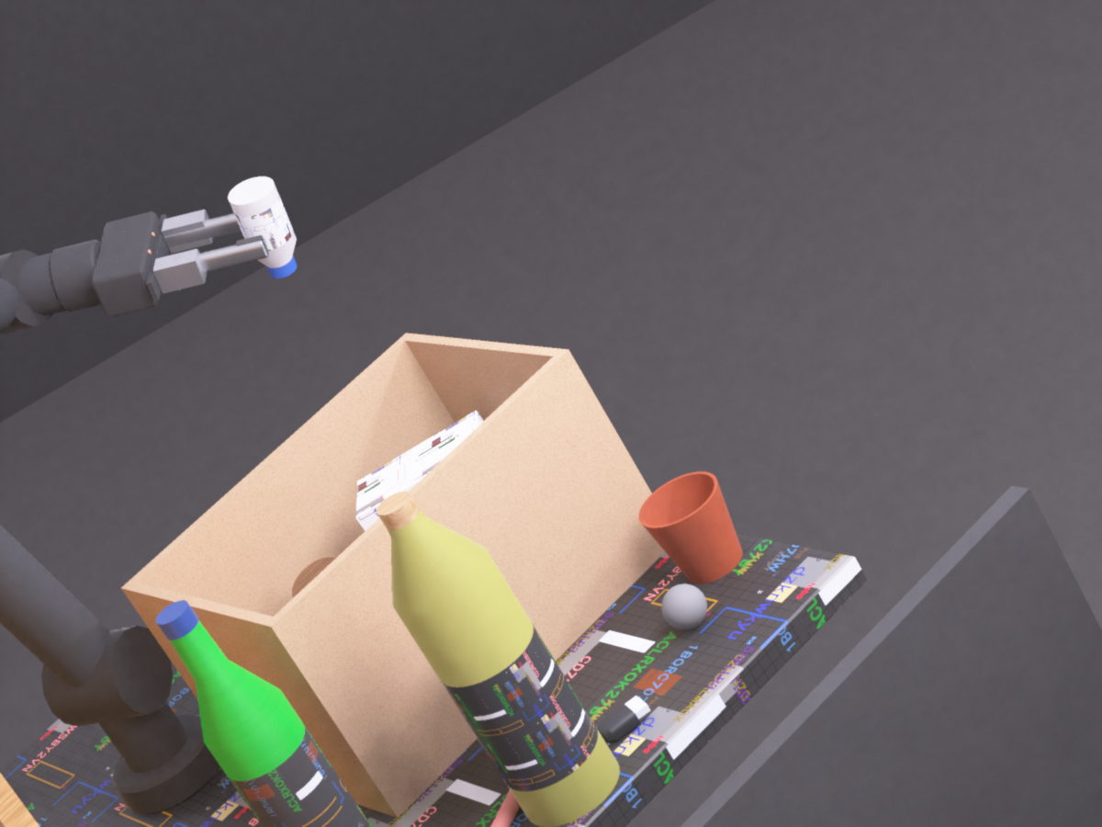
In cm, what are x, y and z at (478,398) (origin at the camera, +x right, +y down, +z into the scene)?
(-6.8, -1.4, 287.2)

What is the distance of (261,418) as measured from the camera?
16.889 ft

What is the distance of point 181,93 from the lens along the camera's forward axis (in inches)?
219.64

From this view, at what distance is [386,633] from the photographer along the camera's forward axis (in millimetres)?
2615

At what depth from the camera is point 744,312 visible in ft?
15.051

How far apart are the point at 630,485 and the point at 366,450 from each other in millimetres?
278

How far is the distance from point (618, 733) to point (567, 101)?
322.9cm

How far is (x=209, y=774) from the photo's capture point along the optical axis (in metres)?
2.848

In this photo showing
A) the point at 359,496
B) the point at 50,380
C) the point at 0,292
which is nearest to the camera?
the point at 359,496

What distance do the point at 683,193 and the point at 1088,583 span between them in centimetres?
165.6

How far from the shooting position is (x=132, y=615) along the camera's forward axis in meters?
4.756

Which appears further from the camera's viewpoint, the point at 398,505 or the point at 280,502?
the point at 280,502

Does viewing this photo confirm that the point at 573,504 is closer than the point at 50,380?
Yes

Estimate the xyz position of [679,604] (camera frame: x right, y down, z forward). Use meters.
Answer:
(0.111, 0.165, 2.635)

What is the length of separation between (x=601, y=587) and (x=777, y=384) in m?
1.632

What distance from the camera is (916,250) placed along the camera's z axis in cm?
448.0

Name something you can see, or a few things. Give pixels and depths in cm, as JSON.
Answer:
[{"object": "plug", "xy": [623, 720], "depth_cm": 256.0}, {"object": "bottle", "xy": [258, 736], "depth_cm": 247.9}]

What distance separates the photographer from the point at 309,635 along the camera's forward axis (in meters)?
2.568
